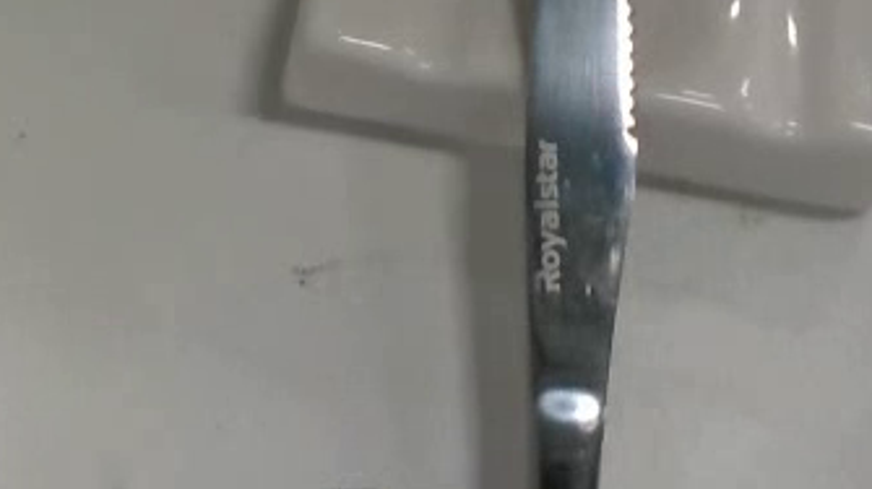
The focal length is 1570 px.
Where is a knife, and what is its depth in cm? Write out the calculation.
Position in the image: (584, 152)
Opposite edges: (529, 237), (622, 238)
Apparent size = √((622 - 529)² + (238 - 237)²) = 93 px
Real size ≈ 1.5 cm
Distance = focal length × real size / apparent size = 1570 × 1.5 / 93 = 25.3 cm
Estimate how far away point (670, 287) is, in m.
0.263
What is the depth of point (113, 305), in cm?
24.9
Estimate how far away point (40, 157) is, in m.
0.255
